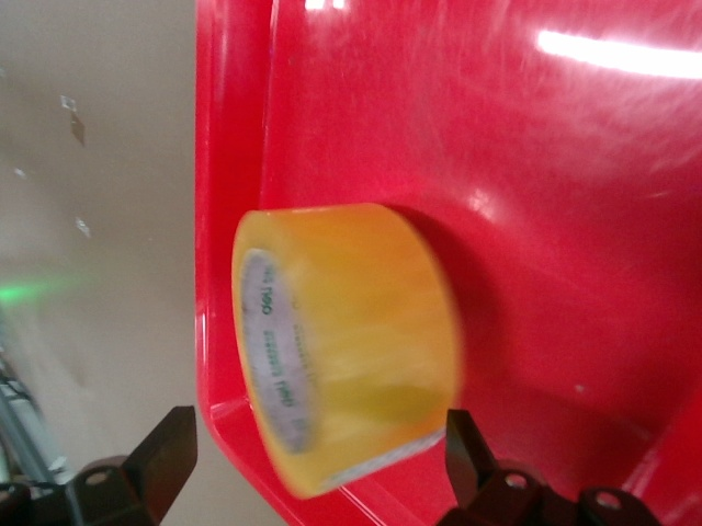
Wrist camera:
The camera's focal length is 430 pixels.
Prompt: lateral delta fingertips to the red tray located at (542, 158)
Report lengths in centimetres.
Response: From here, 7.5 centimetres to the right.

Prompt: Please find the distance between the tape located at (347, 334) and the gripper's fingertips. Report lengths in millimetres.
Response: 52 millimetres from the fingertips.

